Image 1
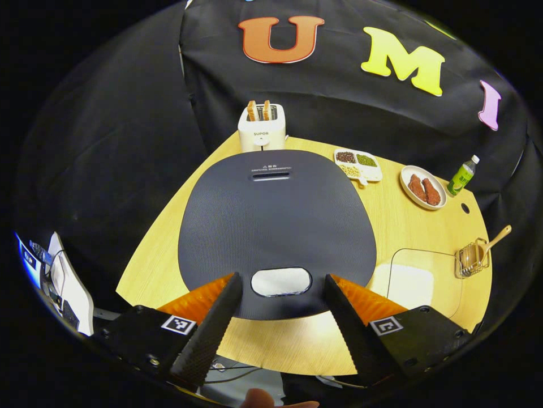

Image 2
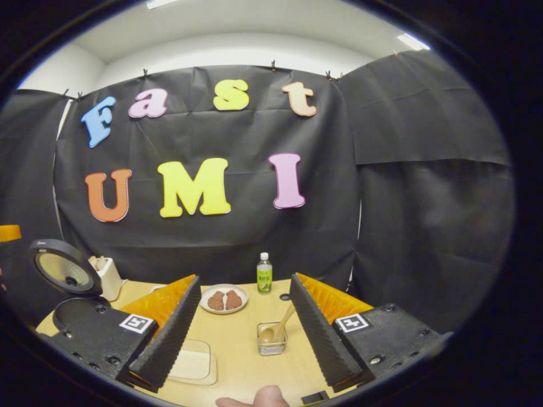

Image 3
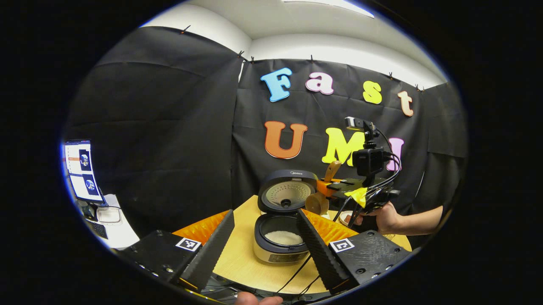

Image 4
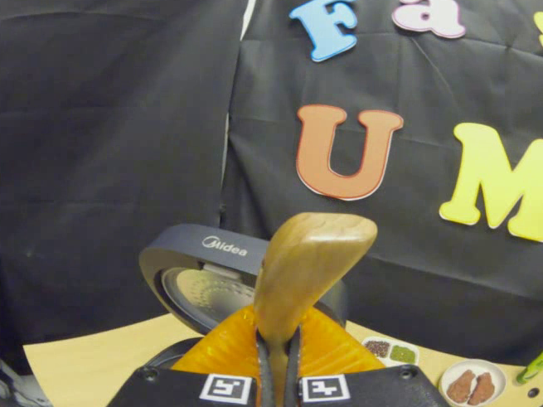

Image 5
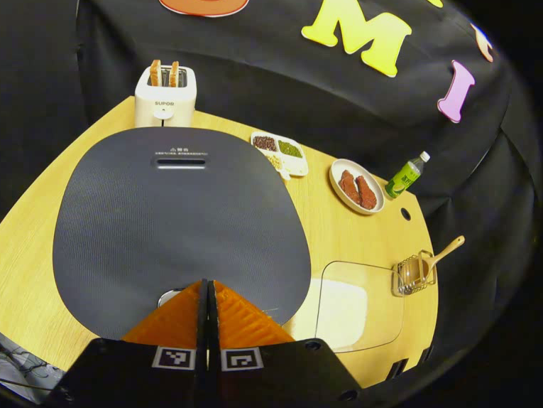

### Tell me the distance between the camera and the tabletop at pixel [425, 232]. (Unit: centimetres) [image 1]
It's roughly 31.7 centimeters from the lens.

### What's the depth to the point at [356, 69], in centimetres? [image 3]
I'd estimate 73.6 centimeters.

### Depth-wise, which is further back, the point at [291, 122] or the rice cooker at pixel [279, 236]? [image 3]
The farther one is the point at [291, 122].

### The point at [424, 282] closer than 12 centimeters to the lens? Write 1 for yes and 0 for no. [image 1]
0

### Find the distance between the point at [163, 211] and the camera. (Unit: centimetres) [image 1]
The camera is 39.9 centimeters from the point at [163, 211].

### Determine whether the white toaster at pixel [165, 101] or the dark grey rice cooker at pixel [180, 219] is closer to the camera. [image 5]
The dark grey rice cooker is closer.

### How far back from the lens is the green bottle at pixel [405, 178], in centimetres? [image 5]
Roughly 57.3 centimeters from the viewpoint.

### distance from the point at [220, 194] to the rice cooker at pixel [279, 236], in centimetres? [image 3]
My estimate is 68.1 centimeters.

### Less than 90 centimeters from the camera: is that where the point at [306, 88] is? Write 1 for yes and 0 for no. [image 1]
1

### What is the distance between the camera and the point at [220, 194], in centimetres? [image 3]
It's about 98.1 centimeters away.

